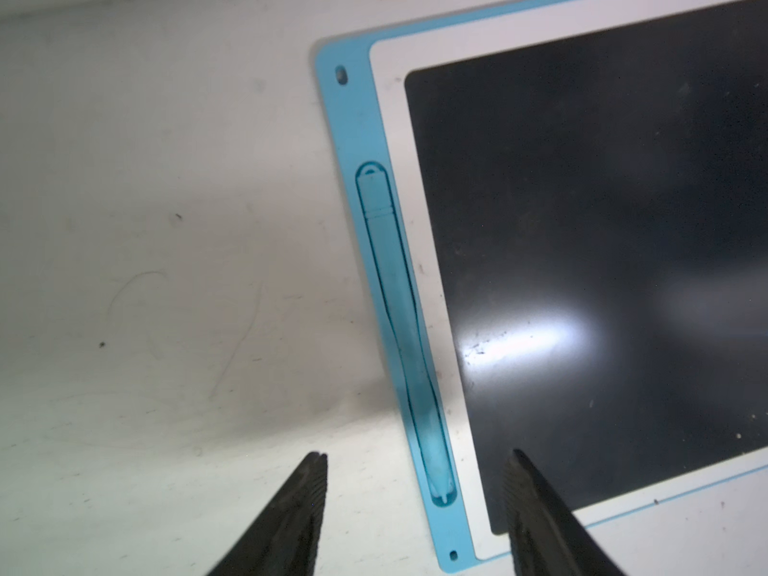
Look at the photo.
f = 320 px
Operator: Is the tablet at (612, 169) less than 30cm from where the fingers end? (yes/no)
Robot: Yes
